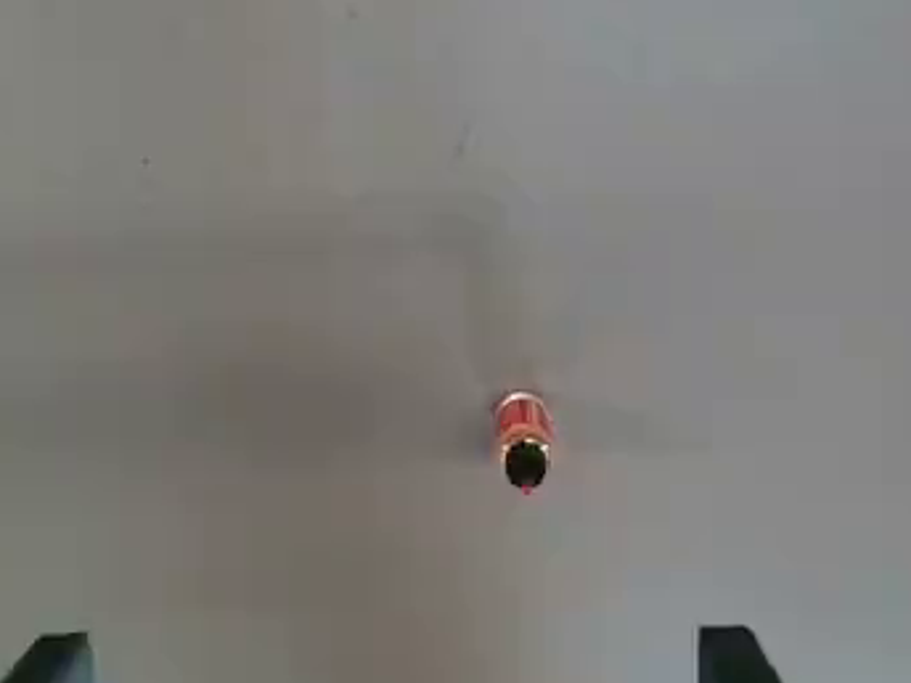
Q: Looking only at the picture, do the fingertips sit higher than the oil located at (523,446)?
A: No.
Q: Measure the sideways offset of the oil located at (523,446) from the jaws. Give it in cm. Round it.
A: Estimate: 4 cm right.
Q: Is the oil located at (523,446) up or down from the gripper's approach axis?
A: It's down in the gripper's frame.
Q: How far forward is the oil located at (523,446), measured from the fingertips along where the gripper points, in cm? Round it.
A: The oil located at (523,446): 42 cm.
